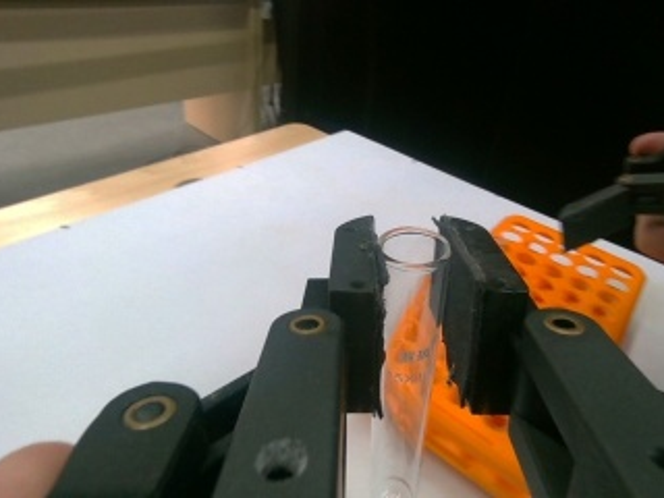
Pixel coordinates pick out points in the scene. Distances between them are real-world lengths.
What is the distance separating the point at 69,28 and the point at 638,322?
1.628 meters

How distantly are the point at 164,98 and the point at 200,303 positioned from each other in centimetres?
155.8

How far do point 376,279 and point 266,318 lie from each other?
0.278 meters

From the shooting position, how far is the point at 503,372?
0.266 feet

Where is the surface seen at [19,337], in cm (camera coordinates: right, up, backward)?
(-21.4, -6.1, -32.3)

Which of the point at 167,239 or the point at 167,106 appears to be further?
the point at 167,106

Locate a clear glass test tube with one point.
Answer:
(403, 351)

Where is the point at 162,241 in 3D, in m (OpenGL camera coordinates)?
(-0.154, 0.007, -0.422)

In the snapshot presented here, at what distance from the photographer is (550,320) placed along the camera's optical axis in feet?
0.238

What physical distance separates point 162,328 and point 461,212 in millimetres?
333

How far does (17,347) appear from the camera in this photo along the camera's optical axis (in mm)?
316

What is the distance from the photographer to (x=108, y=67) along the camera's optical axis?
4.982 feet

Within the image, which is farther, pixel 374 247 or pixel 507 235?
pixel 507 235

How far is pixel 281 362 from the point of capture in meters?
0.066

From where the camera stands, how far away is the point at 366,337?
82mm

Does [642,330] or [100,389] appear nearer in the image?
[100,389]

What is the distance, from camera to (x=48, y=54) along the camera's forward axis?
1.386 meters

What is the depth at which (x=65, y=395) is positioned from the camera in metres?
0.288
